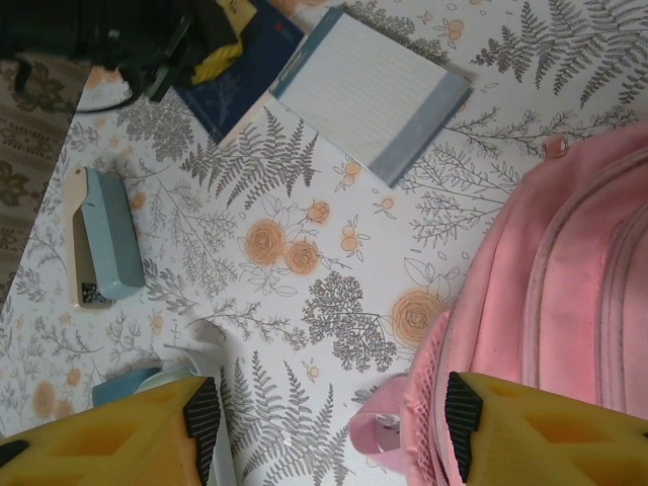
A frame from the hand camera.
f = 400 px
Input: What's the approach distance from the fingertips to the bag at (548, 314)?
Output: approx. 81 millimeters
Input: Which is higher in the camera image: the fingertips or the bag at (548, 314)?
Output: the bag at (548, 314)
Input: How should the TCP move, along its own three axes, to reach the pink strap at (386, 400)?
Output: 40 millimeters right, 137 millimeters down, 126 millimeters forward
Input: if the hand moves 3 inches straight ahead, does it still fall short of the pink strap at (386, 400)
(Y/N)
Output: Y
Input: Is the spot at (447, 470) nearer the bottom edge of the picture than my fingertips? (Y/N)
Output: Y
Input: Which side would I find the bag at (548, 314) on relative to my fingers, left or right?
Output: right
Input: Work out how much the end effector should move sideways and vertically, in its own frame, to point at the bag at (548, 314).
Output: 103 millimeters right, 36 millimeters down
